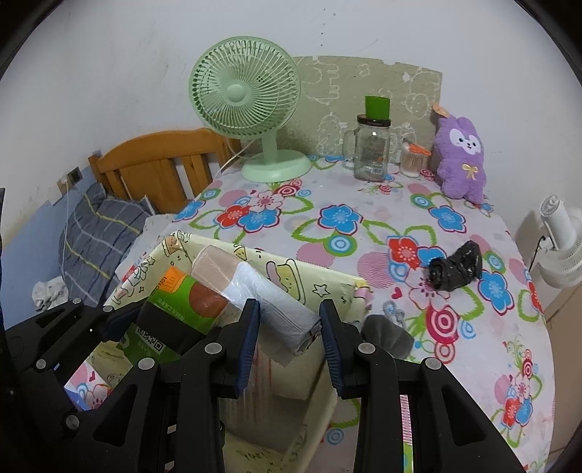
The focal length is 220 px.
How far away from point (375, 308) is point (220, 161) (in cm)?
59.7

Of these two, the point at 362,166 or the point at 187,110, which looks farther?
the point at 187,110

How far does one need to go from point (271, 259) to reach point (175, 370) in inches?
4.54

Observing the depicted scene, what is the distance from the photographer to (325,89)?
1.465 ft

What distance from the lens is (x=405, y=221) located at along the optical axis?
341mm

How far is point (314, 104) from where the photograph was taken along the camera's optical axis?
0.481 meters

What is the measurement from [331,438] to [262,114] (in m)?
0.456

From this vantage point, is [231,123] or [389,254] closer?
[389,254]

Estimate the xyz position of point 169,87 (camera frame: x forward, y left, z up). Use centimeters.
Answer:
(50.5, 38.4, 52.1)

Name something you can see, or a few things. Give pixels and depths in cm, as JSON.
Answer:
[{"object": "beige roll", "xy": [214, 265], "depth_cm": 13.7}, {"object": "fan", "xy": [250, 108], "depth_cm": 32.9}, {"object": "worktop", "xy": [363, 204], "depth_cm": 38.3}, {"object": "white roll", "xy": [276, 309], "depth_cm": 11.5}, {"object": "storage box", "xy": [326, 275], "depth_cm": 15.8}, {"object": "crumpled bag", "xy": [454, 271], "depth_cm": 22.3}]

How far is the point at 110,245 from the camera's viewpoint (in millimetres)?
644

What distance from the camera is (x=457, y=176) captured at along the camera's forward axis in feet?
1.176

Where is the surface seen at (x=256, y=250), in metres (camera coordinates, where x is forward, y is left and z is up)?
(0.177, 0.026, -0.001)

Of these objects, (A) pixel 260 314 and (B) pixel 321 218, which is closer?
(A) pixel 260 314

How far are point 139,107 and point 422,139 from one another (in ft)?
3.088

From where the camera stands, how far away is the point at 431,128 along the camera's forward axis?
16.51 inches

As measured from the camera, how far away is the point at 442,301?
0.225m

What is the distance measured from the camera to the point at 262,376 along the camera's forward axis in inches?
7.18
